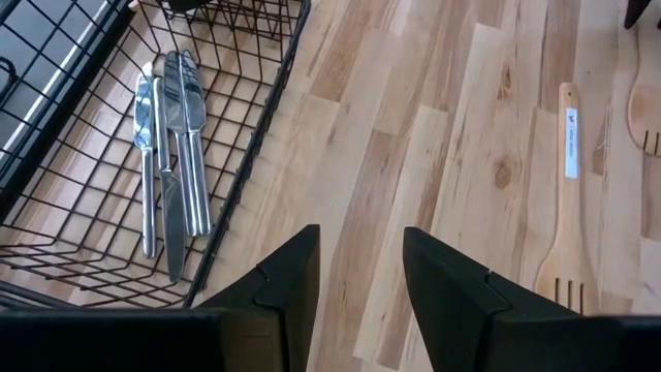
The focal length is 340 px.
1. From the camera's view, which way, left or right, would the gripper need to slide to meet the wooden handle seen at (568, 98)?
right
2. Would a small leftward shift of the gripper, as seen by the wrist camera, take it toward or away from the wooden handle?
away from
